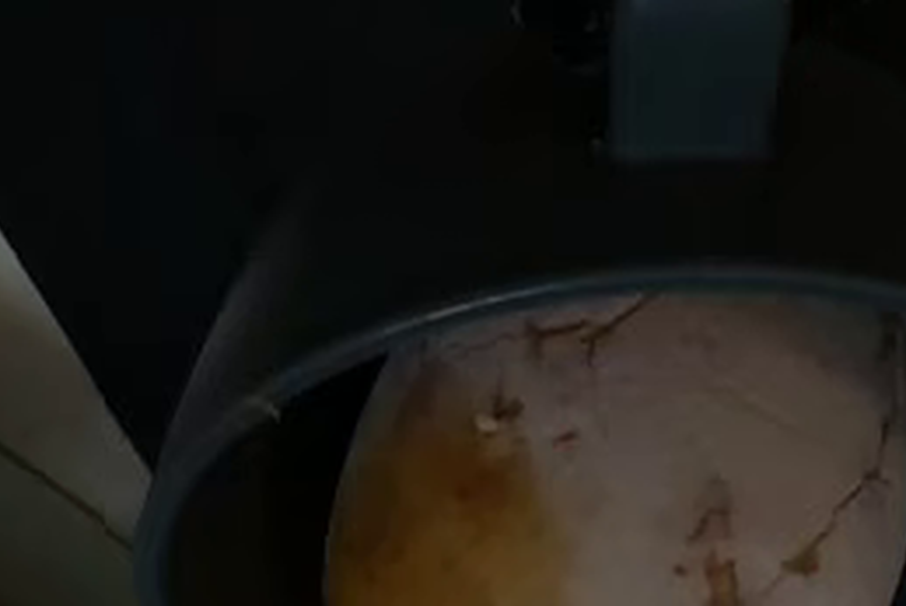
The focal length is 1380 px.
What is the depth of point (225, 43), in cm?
67.5
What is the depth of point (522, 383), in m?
0.112
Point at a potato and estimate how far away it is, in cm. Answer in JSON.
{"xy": [617, 534], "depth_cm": 11.0}
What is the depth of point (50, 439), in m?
0.776
